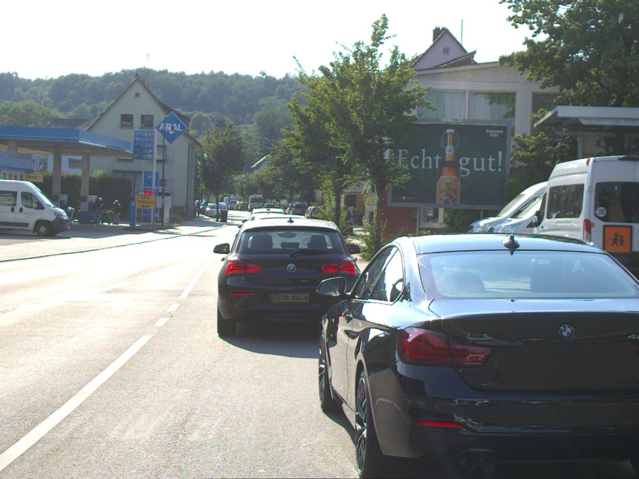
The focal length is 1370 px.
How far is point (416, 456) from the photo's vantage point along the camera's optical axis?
21.2 ft

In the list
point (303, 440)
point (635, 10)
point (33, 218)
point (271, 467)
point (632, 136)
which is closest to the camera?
point (271, 467)

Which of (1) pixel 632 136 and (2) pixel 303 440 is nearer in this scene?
(2) pixel 303 440

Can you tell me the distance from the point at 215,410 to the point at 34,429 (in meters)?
1.48

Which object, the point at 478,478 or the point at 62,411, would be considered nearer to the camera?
the point at 478,478

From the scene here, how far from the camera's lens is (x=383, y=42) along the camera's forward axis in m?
42.2

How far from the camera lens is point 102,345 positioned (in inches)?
598

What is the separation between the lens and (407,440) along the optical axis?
6477 millimetres

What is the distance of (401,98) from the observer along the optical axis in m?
41.0

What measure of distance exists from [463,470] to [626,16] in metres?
36.1

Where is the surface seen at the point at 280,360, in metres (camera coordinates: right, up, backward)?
(-0.40, -1.24, -14.09)

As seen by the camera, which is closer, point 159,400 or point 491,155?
point 159,400

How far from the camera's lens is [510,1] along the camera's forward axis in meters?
44.4

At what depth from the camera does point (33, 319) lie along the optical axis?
18.6m

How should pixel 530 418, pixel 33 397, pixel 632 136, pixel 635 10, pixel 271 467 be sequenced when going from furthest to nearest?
pixel 632 136, pixel 635 10, pixel 33 397, pixel 271 467, pixel 530 418

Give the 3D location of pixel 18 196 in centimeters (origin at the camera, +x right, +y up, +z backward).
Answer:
(-1349, 191, -6101)

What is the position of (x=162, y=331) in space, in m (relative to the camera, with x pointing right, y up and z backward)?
(-1.94, -1.14, -16.95)

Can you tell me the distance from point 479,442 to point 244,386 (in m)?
5.42

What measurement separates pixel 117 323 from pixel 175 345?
3082 mm

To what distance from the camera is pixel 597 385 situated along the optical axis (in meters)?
6.42

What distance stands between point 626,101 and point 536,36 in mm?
4285

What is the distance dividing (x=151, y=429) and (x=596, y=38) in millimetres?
33615

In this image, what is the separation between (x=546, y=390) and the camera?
6.37 meters
